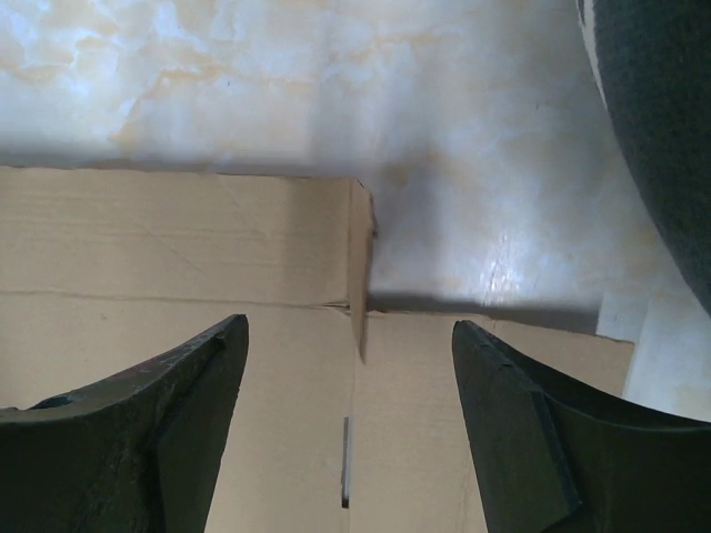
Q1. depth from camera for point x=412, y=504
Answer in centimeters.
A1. About 24.3 cm.

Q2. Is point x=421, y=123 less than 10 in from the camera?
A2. yes

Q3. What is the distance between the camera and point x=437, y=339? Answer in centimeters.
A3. Looks like 21.7 cm.

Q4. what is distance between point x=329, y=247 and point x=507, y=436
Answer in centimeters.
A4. I'd say 13.2 cm.

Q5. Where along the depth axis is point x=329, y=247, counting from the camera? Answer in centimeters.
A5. Roughly 21.0 cm from the viewpoint.

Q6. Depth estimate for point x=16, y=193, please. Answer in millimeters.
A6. Point x=16, y=193 sits about 218 mm away.

